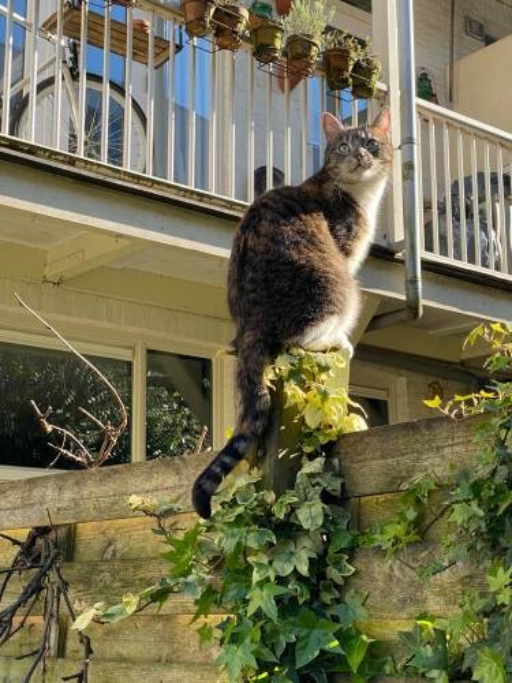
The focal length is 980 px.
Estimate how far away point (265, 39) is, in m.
5.434
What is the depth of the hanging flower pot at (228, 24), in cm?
526.0
